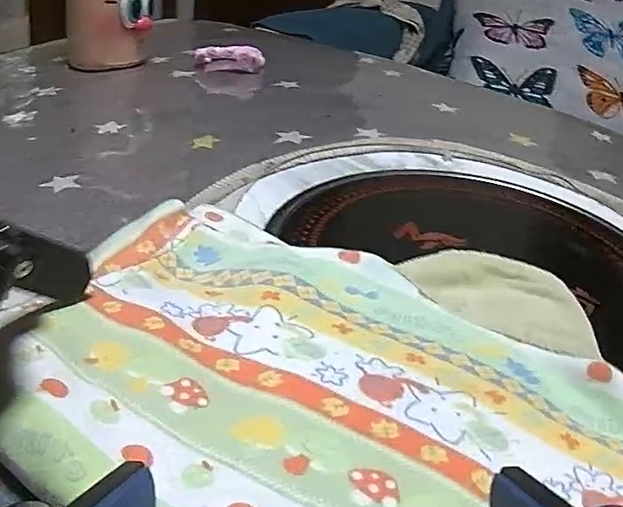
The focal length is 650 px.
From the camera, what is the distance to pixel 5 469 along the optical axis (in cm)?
17.9

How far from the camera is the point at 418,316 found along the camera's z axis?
24.0cm

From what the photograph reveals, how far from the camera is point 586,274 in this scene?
1.082ft

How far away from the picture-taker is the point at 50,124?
45.2 cm

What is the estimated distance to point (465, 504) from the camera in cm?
16.0

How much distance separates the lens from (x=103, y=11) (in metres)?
0.555

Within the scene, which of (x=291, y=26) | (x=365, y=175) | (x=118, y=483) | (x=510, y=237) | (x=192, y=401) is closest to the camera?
(x=118, y=483)

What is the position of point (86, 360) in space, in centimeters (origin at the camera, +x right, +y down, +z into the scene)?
(-7.2, 3.3, 19.7)

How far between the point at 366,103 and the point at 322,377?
382 millimetres

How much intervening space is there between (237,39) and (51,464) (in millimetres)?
652

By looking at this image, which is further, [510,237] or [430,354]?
[510,237]

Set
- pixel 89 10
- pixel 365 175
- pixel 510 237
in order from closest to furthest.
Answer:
pixel 510 237, pixel 365 175, pixel 89 10

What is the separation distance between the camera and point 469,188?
1.354 feet

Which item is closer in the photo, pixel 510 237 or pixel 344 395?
pixel 344 395

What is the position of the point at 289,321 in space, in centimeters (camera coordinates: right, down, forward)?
(-0.8, 2.3, 22.1)

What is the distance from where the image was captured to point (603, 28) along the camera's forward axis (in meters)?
1.539

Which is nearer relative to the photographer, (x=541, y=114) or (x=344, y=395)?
(x=344, y=395)

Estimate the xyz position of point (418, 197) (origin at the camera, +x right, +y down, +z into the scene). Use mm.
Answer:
(65, -35, 392)

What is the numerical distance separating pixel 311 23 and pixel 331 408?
1530 millimetres

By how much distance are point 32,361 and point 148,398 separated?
0.142 feet

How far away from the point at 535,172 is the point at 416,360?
0.931 feet

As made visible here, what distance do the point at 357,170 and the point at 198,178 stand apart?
4.12 inches

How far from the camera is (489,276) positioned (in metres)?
0.284
